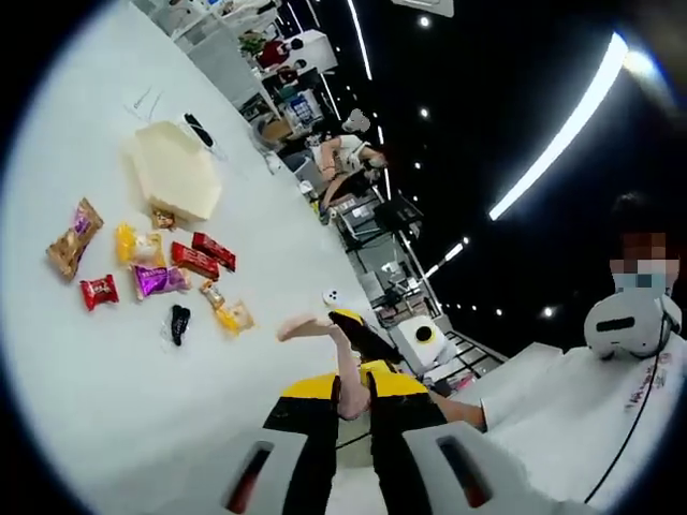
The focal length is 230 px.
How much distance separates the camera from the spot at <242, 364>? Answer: The depth of the spot at <242, 364> is 253 millimeters.
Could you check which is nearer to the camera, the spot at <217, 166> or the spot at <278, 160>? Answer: The nearer to the camera, of the spot at <217, 166> and the spot at <278, 160>, is the spot at <217, 166>.
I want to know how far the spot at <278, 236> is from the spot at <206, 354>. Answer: The spot at <278, 236> and the spot at <206, 354> sit about 383 millimeters from each other.
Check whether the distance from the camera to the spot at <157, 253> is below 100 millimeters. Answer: no
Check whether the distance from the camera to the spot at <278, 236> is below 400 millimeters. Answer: no
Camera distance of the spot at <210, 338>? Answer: Measured from the camera, the spot at <210, 338> is 226 millimeters away.
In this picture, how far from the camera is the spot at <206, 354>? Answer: Measured from the camera, the spot at <206, 354> is 207 millimeters away.
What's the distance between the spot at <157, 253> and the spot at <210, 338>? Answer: Measured in 3D, the distance from the spot at <157, 253> to the spot at <210, 338> is 118 millimeters.
